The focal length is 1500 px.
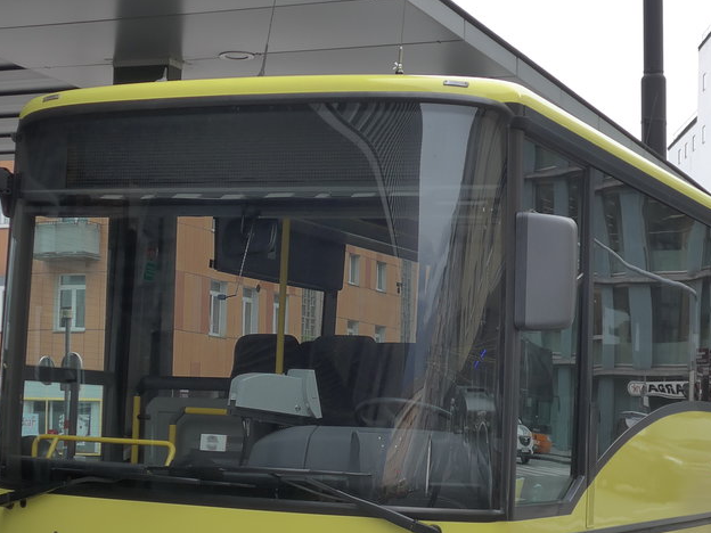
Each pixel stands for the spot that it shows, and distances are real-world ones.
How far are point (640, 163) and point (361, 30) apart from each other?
20.3 feet

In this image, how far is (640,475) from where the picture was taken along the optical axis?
7.32 metres

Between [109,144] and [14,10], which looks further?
[14,10]

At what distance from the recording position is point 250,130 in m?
6.16

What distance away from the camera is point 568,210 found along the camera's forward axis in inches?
257

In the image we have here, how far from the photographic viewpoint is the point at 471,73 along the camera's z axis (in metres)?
14.6

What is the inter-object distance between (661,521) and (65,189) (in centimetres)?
339

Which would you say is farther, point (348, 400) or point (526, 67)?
point (526, 67)

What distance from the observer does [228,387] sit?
606 cm

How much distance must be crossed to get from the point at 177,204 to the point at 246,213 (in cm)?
31

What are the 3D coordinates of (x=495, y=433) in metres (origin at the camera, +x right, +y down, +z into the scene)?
(0.54, 0.64, 5.76)

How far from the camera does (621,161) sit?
7.25 meters

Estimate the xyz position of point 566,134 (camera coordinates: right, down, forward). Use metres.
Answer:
(0.92, -0.57, 6.53)

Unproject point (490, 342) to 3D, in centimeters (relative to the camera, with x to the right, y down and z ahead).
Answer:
(52, 29, 581)

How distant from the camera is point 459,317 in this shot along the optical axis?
577cm

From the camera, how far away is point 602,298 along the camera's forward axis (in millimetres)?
6946

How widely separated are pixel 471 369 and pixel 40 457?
191 cm

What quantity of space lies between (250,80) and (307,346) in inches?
44.7

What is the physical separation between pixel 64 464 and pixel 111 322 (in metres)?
0.63

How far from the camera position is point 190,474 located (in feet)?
19.7

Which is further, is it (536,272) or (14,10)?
(14,10)
